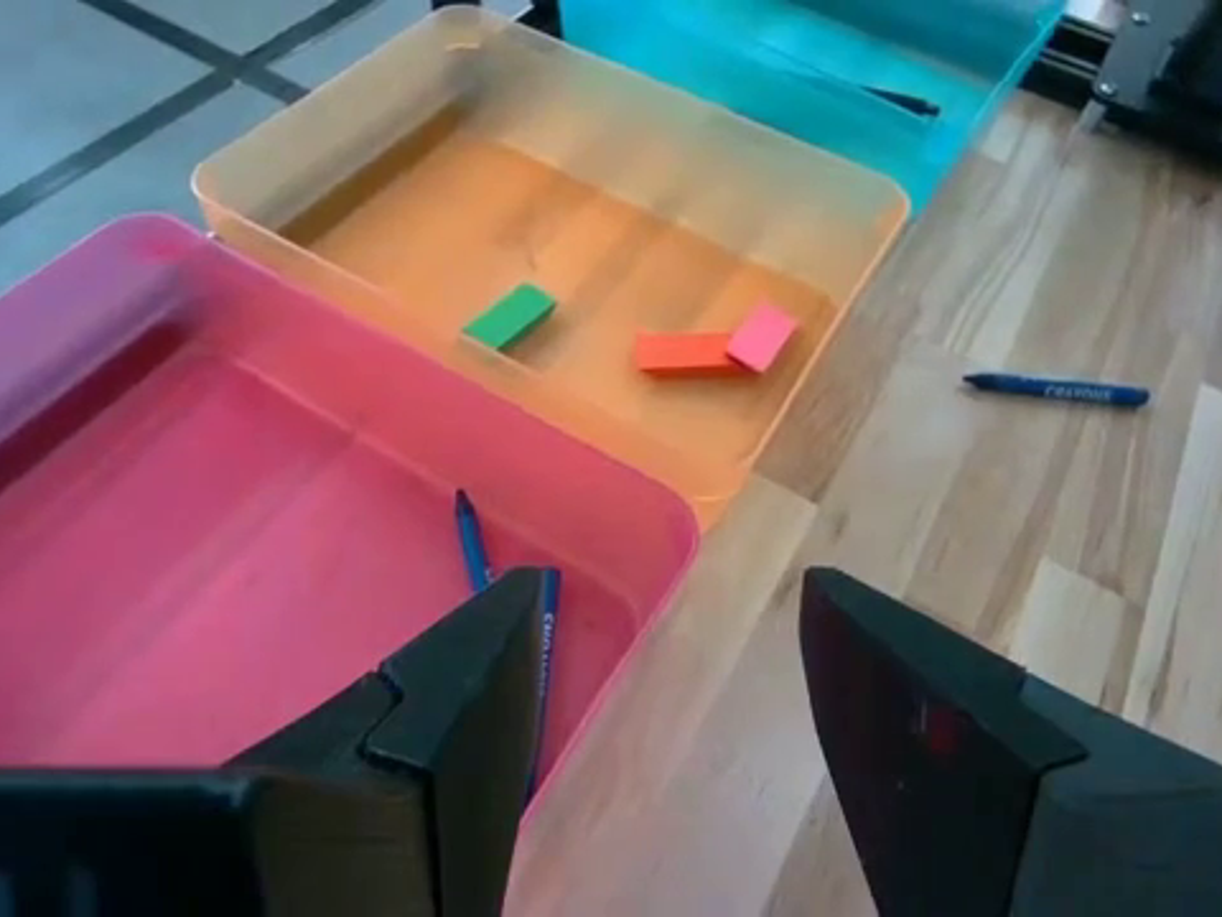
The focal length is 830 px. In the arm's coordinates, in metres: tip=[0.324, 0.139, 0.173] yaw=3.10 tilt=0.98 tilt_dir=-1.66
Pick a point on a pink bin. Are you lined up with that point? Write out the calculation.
Pink bin: pixel (98, 487)
Where the gripper would land, going straight down: (603, 872)
Gap right in the picture: about -0.199 m
Gap up in the picture: about 0.131 m
Picture right, in the arm's axes = (cos(yaw), sin(yaw)) = (cos(3.10), sin(3.10)) = (-0.999, 0.042)
Picture up, in the arm's axes = (-sin(yaw), cos(yaw)) = (-0.042, -0.999)
Move = gap right * picture right + gap up * picture up = -0.199 * (-0.999, 0.042) + 0.131 * (-0.042, -0.999) = (0.193, -0.139) m
New position = tip + move = (0.324, 0.139) + (0.193, -0.139) = (0.517, 0.000) m
Length of the move = sqrt(0.193^2 + (-0.139)^2) = 0.238 m
Lined up (within 0.02 m)? 0.238 >= 0.02, so no
